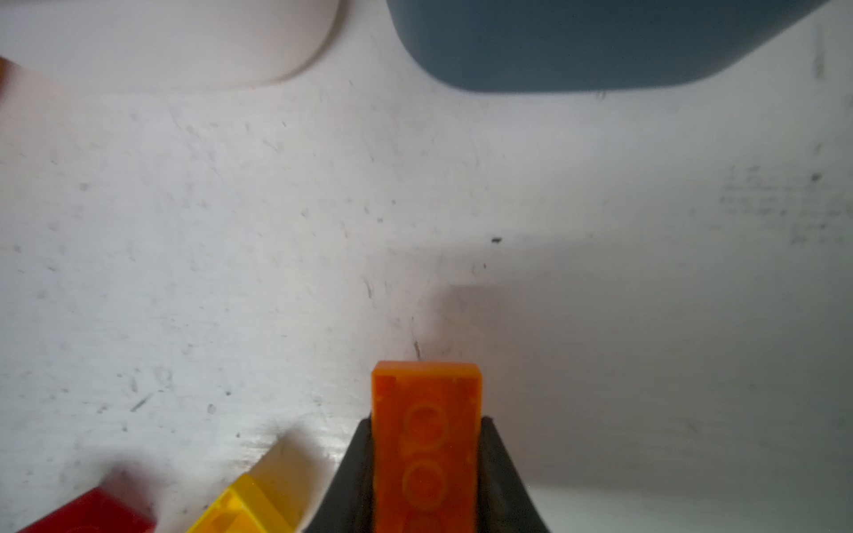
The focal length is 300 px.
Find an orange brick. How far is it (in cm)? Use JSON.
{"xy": [413, 437], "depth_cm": 7.6}
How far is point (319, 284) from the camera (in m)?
0.125
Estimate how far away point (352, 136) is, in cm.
12.8
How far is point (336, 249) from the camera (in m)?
0.125
